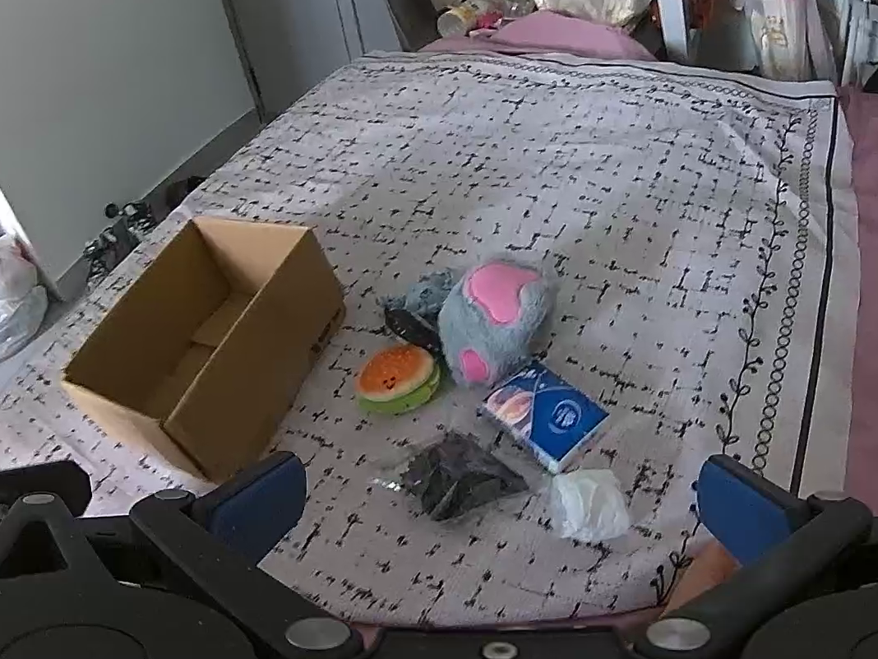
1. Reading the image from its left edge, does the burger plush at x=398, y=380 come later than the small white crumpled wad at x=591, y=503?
no
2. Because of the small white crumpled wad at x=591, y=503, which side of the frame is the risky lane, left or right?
right
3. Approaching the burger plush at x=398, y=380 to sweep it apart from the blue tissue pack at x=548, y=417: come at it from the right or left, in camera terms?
right
